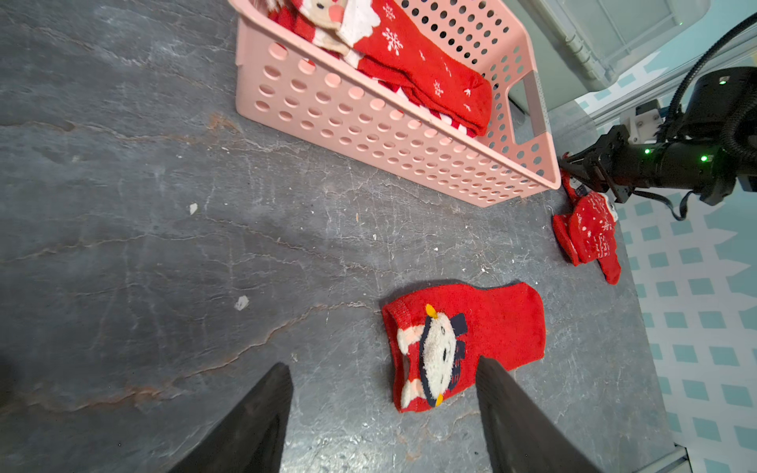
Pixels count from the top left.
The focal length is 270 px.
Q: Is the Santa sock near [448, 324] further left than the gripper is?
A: no
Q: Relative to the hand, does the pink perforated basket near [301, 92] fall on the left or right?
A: left
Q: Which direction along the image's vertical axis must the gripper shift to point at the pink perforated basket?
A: up
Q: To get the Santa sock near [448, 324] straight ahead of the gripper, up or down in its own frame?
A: down
